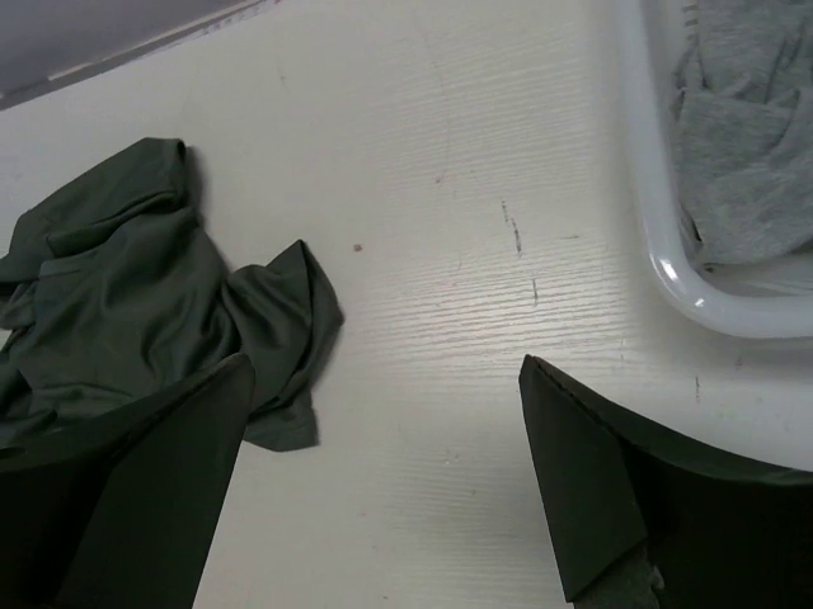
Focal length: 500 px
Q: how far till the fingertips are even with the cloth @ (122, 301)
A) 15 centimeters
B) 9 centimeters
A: A
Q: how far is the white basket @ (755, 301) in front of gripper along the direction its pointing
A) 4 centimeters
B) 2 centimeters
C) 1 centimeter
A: A
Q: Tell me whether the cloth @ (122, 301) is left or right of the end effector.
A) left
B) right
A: A
